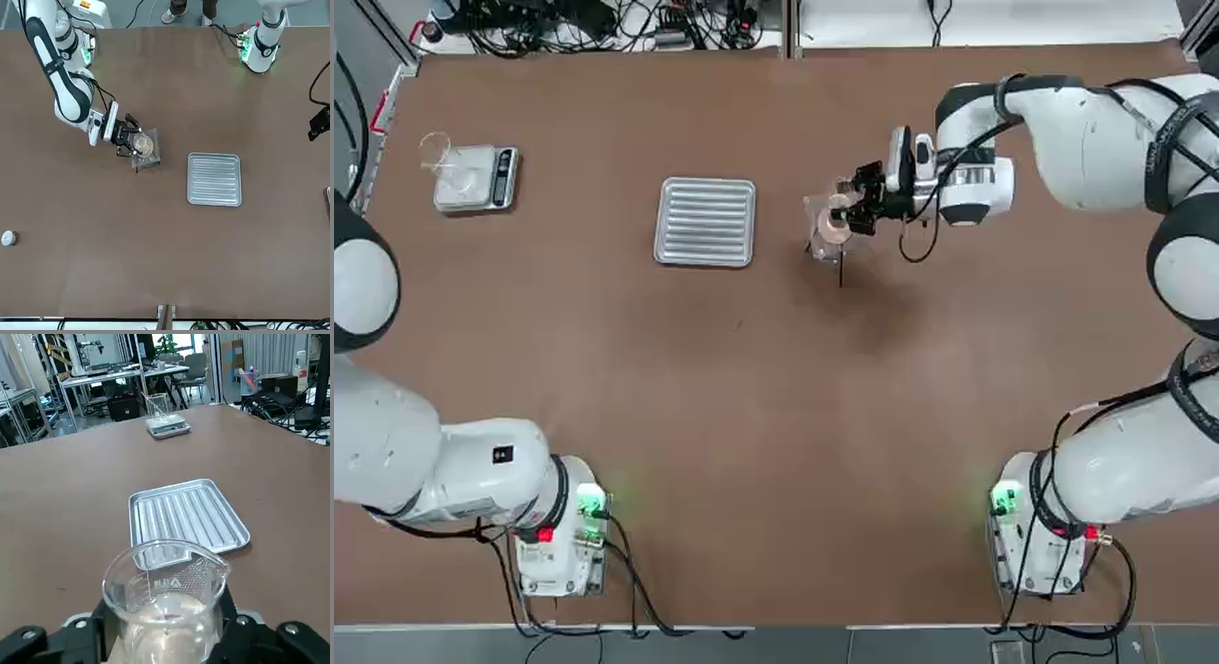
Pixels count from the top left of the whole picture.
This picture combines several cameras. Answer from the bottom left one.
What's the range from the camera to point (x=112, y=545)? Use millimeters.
Approx. 496 mm.
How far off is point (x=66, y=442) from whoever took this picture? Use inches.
Approx. 46.7 in.
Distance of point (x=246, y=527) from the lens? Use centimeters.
Approx. 47.0 cm.
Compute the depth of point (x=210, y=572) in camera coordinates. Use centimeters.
Approx. 16.4 cm.
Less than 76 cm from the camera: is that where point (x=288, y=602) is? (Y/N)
Y.
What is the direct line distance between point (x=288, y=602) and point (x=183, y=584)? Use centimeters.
Approx. 22.5 cm.
